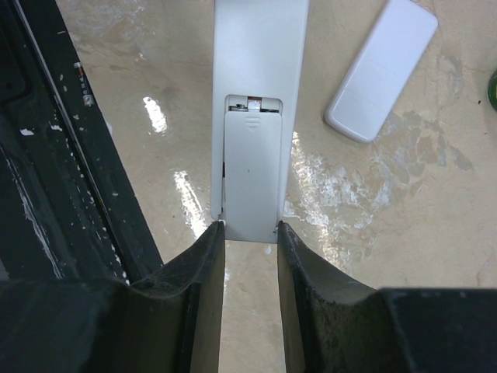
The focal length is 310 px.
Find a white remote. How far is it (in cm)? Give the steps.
Pixel: (370, 89)
Endpoints: (357, 56), (405, 83)
Apparent span = √((405 − 357)² + (83 − 56)²) = 55 px
Real span ≈ 5.2 cm
Distance = focal length × real span ÷ apparent span = 310 × 5.2 ÷ 55 = 29.3 cm
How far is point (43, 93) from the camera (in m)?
0.296
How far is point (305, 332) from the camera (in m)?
0.064
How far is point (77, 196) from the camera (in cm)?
30.6
